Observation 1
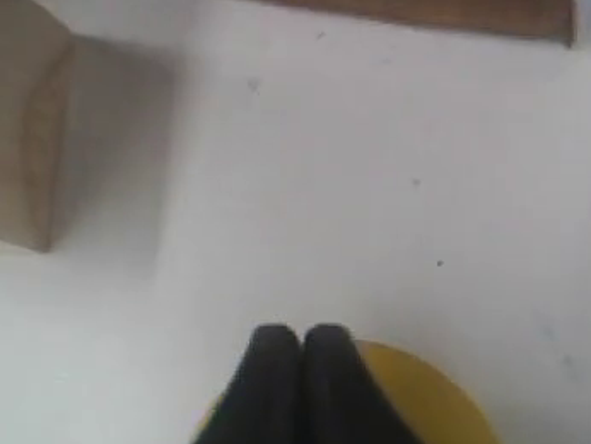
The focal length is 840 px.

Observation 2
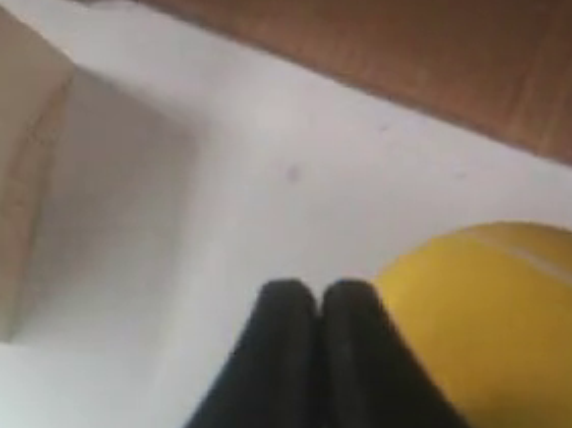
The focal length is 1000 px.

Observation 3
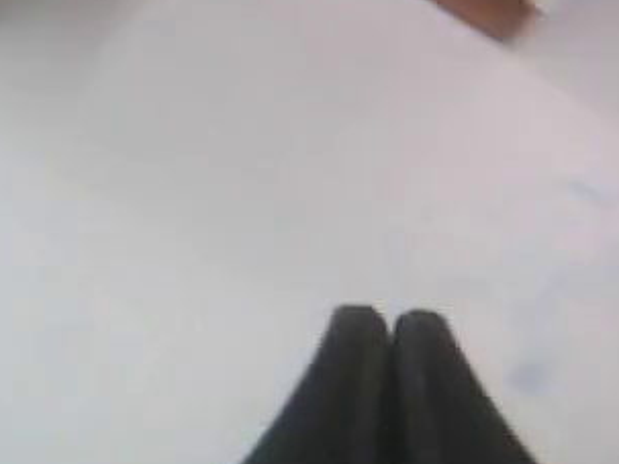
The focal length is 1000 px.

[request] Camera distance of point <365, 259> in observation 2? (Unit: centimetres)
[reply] 19.6 centimeters
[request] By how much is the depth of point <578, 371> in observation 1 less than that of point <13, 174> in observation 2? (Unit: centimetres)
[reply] 3.0 centimeters
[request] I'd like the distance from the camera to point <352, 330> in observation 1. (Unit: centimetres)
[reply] 18.6 centimeters
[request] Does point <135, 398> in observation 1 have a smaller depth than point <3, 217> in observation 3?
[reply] Yes
